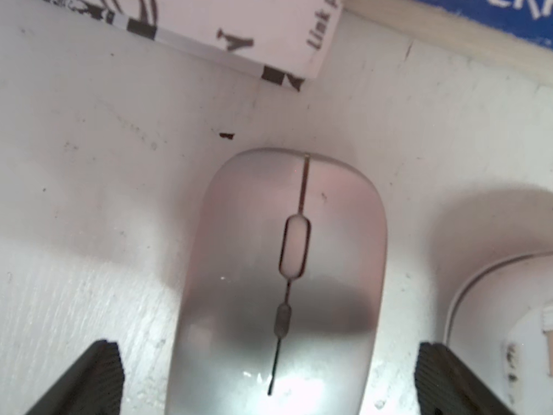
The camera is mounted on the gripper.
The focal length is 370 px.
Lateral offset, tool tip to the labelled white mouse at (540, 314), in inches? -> right 2.9 in
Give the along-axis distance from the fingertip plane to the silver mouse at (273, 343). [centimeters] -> 0.8 cm
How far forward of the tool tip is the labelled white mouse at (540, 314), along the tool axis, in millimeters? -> 13 mm
